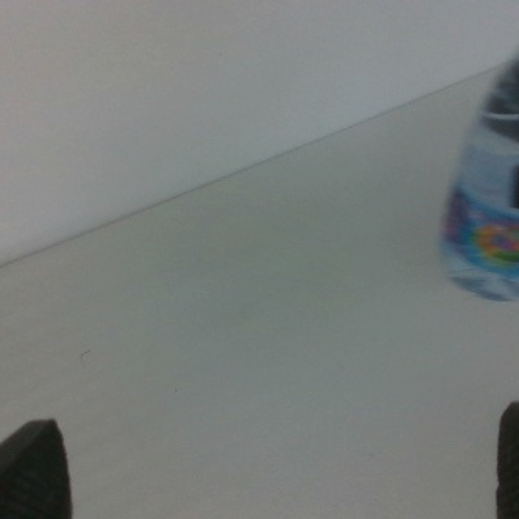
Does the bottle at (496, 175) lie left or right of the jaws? right
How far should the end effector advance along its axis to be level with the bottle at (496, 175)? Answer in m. ~0.227 m
